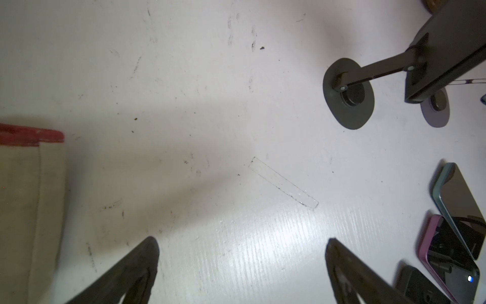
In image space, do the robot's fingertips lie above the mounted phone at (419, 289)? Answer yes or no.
Yes
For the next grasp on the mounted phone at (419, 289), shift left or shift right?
Right
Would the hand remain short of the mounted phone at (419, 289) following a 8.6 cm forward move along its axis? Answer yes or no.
No
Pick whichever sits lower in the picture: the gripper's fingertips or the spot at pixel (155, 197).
The gripper's fingertips
